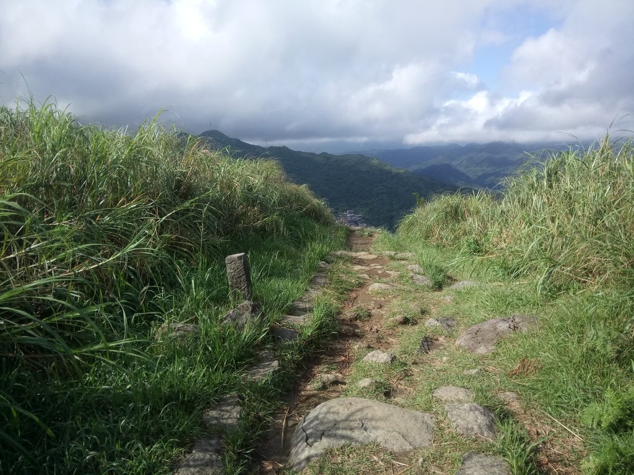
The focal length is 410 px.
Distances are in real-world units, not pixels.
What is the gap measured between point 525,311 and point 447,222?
14.1ft

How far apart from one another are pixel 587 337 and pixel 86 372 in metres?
2.98

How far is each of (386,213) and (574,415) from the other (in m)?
23.5

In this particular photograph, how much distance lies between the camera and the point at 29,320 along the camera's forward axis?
2.35 metres

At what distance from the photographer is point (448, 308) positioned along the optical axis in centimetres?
405

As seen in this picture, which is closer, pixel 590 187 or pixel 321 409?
pixel 321 409

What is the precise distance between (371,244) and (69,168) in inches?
227

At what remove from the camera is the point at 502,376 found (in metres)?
2.66

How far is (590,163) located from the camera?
4363 millimetres

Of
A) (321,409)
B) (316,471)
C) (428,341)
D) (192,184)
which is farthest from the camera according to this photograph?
(192,184)

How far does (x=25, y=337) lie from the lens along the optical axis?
2.01 m

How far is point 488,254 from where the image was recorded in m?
5.05

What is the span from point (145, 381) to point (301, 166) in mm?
33370

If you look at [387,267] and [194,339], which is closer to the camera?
[194,339]

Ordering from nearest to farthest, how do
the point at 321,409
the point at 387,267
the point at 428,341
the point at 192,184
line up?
the point at 321,409 → the point at 428,341 → the point at 192,184 → the point at 387,267

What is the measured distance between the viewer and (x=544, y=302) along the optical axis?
3.41m

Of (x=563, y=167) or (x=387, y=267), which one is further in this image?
(x=387, y=267)

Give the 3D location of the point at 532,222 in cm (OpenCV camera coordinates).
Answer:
(235, -17, 449)

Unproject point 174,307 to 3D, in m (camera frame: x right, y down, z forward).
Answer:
(-1.11, 0.54, 3.18)

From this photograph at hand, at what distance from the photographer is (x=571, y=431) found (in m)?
2.12

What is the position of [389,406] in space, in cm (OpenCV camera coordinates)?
(43, 101, 245)

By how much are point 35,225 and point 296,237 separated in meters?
4.32

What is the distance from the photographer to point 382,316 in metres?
4.10
